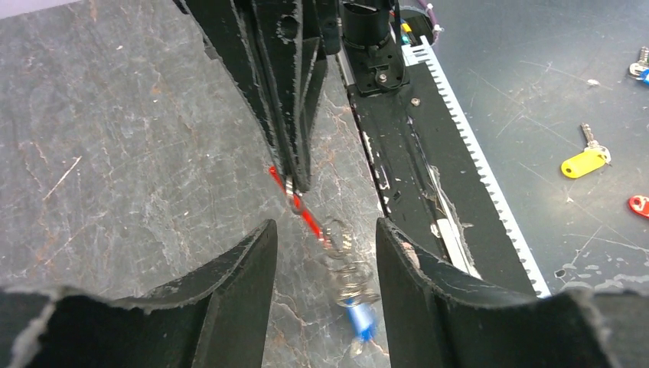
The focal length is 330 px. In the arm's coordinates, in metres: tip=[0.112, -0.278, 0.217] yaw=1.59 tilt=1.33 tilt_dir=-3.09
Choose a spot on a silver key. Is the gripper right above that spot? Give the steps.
Silver key: at (593, 146)
Spot straight below the gripper: (355, 291)
Gap right in the picture: about 0.277 m
Gap up in the picture: about 0.150 m
Picture right, in the arm's axes = (cos(yaw), sin(yaw)) = (cos(1.59), sin(1.59)) = (-0.019, 1.000)
Picture up, in the arm's axes = (-sin(yaw), cos(yaw)) = (-1.000, -0.019)
Move = gap right * picture right + gap up * picture up = 0.277 * (-0.019, 1.000) + 0.150 * (-1.000, -0.019) = (-0.155, 0.274) m
Target = tip + move = (0.112, -0.278) + (-0.155, 0.274) = (-0.043, -0.004) m
Distance to move = sqrt((-0.155)^2 + 0.274^2) = 0.315 m
Lined up (within 0.02 m)? 0.315 >= 0.02, so no
